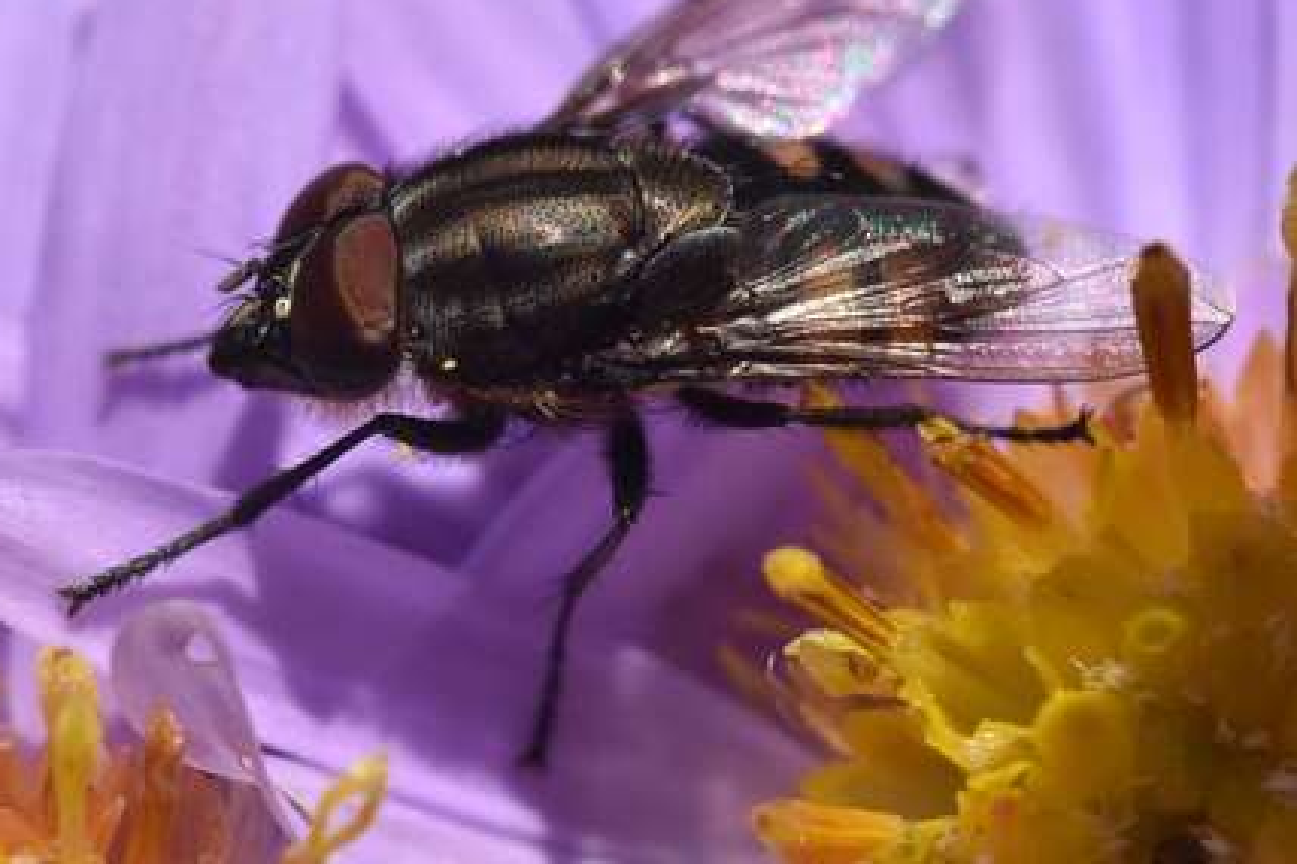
From the image, estimate how long the fly really is. Round it.
=> 0.01 metres.
How far away does the fly sit from the point where this was shot?
(A) 0.07 metres
(B) 0.05 metres
=> B
